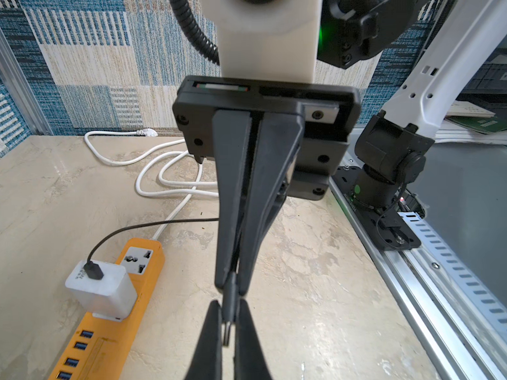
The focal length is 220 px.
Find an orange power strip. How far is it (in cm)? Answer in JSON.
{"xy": [90, 363], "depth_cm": 19.8}
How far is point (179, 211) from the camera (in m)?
0.38
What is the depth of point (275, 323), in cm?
25.9
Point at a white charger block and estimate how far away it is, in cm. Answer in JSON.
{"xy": [108, 297], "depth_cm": 19.9}
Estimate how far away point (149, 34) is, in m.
0.48
